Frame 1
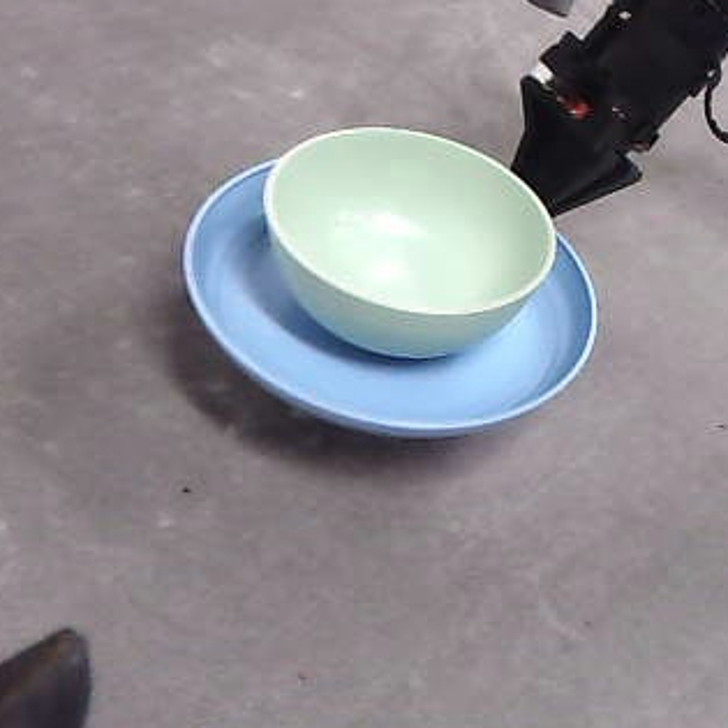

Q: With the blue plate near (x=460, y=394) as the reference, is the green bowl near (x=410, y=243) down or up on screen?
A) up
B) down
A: A
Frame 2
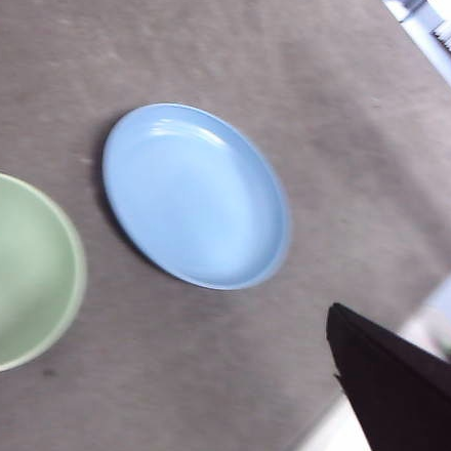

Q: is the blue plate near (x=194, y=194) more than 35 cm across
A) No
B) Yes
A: A
